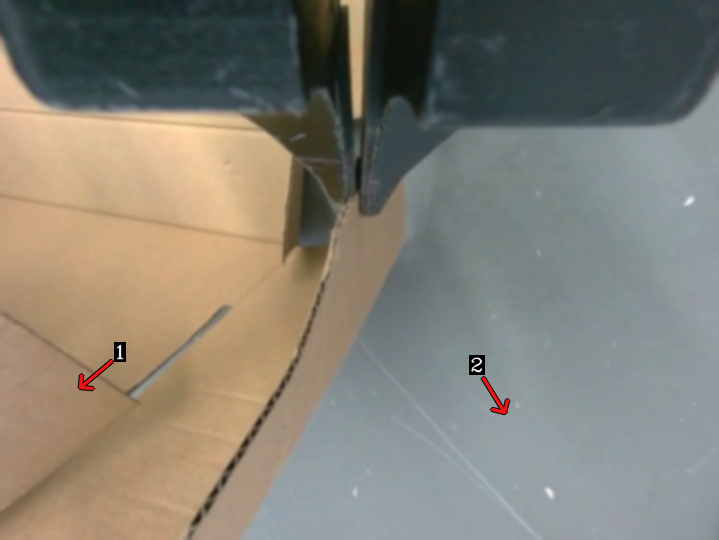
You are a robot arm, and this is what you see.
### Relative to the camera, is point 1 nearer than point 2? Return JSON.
{"estimate": true}

